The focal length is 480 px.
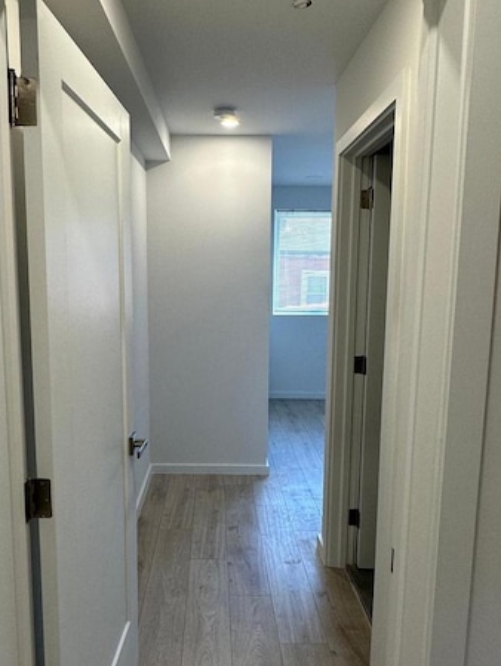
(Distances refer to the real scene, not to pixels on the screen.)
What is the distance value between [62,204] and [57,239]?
0.09 m

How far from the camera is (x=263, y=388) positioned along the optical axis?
143 inches

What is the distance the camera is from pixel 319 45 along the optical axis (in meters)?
1.99

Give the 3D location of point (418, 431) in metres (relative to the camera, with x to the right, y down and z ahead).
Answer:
(0.31, 0.19, 0.92)

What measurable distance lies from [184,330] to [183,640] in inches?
79.5

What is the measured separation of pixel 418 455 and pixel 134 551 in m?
1.21

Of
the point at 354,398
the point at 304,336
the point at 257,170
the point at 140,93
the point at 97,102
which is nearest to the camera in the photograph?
the point at 97,102

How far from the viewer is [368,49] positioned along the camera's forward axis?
6.19ft

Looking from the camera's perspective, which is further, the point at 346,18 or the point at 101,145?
the point at 346,18

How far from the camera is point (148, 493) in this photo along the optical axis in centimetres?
334

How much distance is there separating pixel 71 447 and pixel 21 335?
1.03ft

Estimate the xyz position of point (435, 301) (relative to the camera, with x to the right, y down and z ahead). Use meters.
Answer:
(0.33, -0.06, 0.88)

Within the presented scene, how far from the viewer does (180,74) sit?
2.27 meters

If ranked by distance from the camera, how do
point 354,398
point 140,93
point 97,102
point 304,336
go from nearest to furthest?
point 97,102, point 140,93, point 354,398, point 304,336

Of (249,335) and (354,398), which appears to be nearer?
(354,398)

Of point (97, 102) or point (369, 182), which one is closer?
point (97, 102)

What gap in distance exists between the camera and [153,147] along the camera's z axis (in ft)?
9.68

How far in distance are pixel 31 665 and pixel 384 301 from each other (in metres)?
2.05

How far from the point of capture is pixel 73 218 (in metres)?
1.11

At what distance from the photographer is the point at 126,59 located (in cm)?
171

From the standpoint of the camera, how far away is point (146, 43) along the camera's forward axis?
194cm

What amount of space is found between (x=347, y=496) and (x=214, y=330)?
1.52 metres

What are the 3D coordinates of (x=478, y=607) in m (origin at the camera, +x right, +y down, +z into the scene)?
(0.42, 0.51, 0.91)
